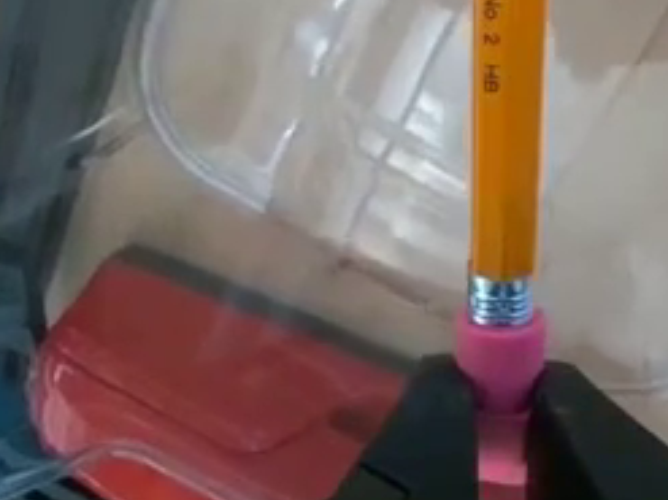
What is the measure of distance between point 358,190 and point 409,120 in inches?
0.84

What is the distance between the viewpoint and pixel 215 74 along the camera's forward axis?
19.5 centimetres

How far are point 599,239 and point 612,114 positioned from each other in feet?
0.094

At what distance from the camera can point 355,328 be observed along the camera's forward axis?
216mm

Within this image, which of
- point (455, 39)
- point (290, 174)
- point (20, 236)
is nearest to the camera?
point (455, 39)

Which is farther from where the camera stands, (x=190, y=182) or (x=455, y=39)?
(x=190, y=182)

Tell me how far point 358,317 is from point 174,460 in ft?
0.181

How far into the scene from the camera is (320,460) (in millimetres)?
190

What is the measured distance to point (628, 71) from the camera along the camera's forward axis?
0.165 meters

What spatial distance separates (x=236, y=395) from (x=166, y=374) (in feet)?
0.053

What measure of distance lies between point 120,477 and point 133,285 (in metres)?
0.046

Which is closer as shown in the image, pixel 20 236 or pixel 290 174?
pixel 290 174

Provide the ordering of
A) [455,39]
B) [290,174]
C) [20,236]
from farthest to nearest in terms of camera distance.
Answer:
1. [20,236]
2. [290,174]
3. [455,39]

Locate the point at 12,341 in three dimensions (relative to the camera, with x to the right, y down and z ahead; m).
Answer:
(-0.076, 0.022, 0.218)

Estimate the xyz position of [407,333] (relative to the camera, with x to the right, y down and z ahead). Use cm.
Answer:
(1.8, 2.0, 21.2)

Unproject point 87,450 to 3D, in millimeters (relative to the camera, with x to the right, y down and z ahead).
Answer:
(-53, 44, 197)

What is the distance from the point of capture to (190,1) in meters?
0.188

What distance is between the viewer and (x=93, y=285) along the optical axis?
0.214 m

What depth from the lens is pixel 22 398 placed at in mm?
230

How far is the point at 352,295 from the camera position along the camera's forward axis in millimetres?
212

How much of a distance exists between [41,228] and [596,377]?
13.9 cm

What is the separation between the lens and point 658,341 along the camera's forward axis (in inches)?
7.59
